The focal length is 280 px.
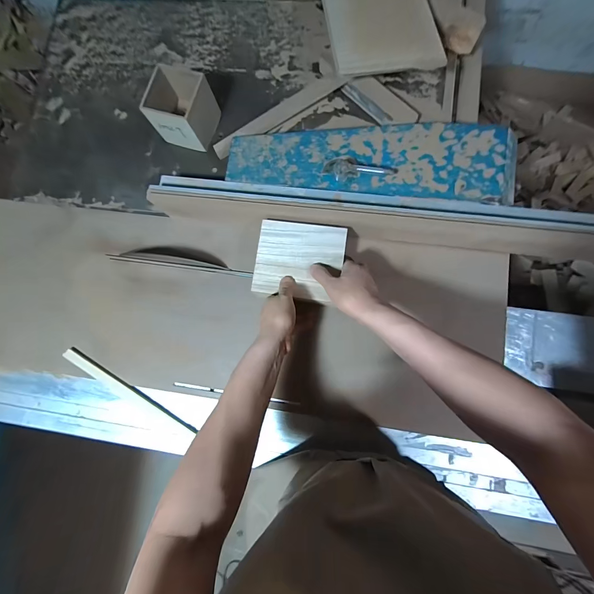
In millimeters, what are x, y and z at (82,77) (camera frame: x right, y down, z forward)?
(-516, -528, 682)

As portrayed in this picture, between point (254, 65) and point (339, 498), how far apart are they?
0.83m

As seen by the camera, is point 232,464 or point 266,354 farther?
point 266,354

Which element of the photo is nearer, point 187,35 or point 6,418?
point 6,418

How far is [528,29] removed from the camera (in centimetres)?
128.7

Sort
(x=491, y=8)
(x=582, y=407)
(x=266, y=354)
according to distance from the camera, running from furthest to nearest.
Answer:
(x=491, y=8) → (x=582, y=407) → (x=266, y=354)

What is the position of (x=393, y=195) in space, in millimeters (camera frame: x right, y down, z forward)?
(185, -194, 542)

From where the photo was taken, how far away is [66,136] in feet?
2.21

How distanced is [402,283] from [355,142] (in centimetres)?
29.2

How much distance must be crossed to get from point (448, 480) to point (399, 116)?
2.354ft

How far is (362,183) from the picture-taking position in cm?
54.7

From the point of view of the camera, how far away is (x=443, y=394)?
1.191 ft

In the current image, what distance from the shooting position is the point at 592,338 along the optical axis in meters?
0.53

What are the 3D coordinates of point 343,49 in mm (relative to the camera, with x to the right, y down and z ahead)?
(85, -451, 517)

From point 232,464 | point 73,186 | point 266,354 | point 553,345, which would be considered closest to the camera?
point 232,464

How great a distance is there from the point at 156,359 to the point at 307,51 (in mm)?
767

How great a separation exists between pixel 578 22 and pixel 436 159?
154.4 centimetres

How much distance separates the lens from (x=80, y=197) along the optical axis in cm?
65.2

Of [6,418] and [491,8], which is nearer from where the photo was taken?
[6,418]

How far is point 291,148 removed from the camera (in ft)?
1.87

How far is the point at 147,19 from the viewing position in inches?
27.05

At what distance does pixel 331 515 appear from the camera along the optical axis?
0.885 ft

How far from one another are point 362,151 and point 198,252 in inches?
15.30
